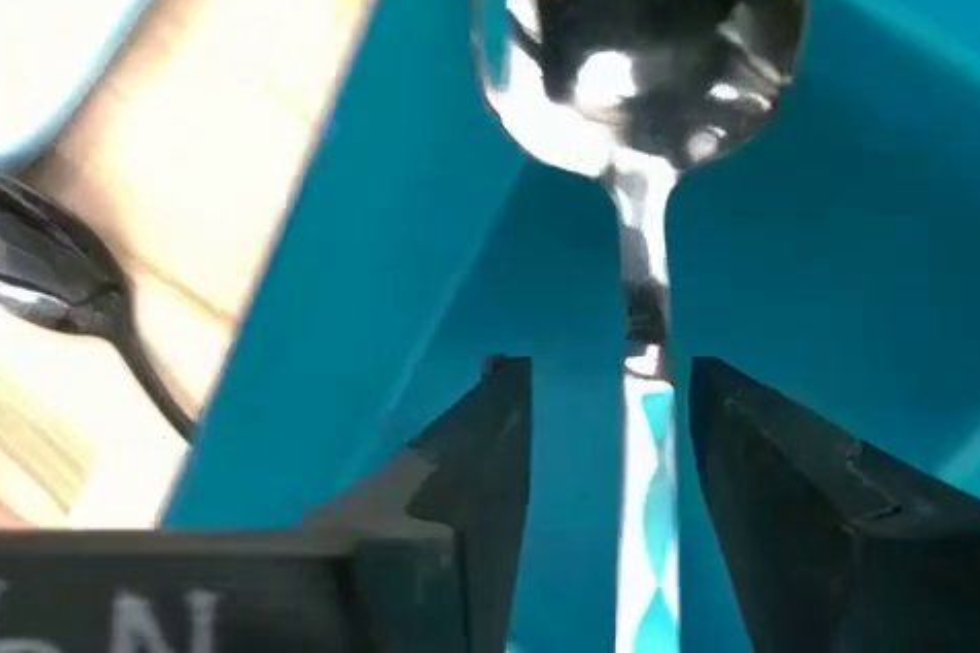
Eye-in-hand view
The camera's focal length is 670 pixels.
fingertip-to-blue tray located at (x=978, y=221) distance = 7.3 cm
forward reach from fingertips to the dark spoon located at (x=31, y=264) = 4.7 cm
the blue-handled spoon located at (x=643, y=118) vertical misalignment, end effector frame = up 4.5 cm
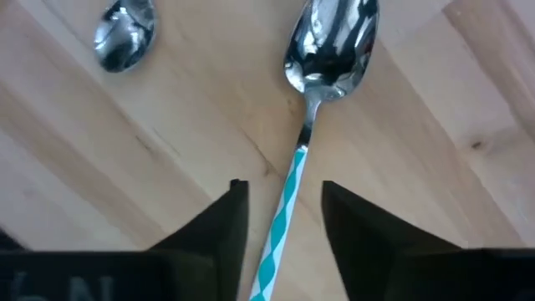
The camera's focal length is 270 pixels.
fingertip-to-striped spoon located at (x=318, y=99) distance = 5.8 cm
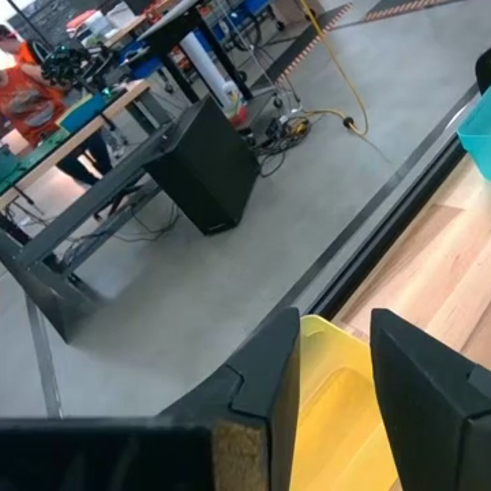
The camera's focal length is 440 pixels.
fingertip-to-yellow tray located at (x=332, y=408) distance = 29.9 cm
